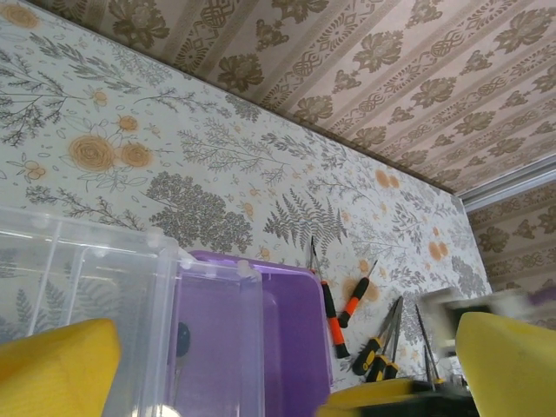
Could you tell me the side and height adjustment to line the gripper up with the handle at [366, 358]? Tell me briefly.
It needs 105 millimetres right and 285 millimetres down.
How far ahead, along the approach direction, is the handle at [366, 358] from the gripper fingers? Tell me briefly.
About 232 millimetres, forward only.
